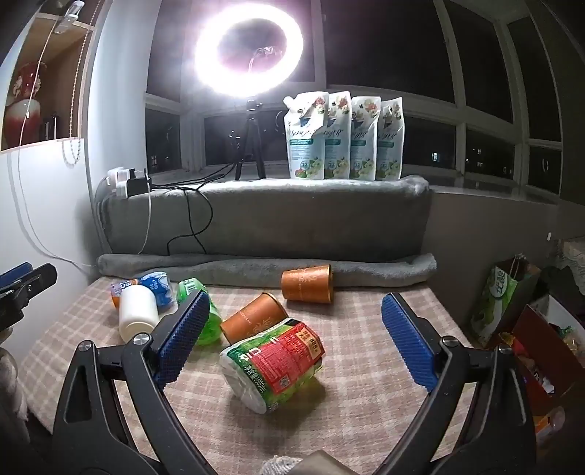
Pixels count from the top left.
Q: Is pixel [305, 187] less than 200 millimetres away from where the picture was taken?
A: nope
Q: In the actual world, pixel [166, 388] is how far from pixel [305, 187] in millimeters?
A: 406 millimetres
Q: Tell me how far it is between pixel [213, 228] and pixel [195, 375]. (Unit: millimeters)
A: 295 millimetres
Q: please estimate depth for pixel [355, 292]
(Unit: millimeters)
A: 408 millimetres
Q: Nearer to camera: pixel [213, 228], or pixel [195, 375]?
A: pixel [195, 375]
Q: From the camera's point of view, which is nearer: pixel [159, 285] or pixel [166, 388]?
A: pixel [166, 388]
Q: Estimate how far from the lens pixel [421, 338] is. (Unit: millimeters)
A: 70 millimetres
